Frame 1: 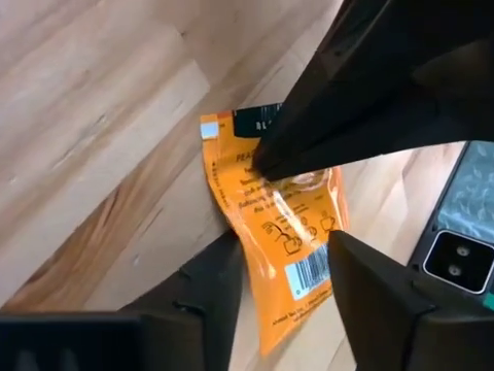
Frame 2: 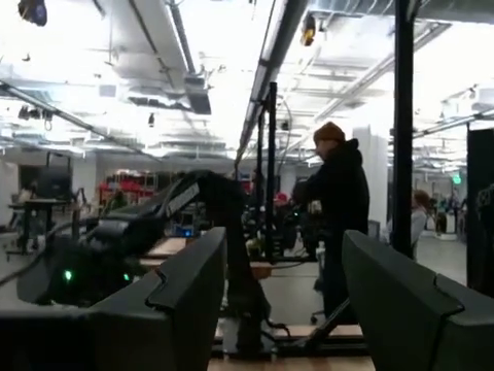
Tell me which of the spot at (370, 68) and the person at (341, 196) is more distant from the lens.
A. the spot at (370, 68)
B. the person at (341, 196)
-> A
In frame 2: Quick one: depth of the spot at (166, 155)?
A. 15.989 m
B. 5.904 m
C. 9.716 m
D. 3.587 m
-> B
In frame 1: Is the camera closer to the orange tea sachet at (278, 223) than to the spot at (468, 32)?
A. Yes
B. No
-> B
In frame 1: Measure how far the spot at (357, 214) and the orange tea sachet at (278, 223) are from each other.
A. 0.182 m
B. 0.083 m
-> B
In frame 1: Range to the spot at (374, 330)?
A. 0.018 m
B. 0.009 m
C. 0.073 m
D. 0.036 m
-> C
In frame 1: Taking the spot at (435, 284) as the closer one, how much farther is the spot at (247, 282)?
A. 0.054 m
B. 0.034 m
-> A
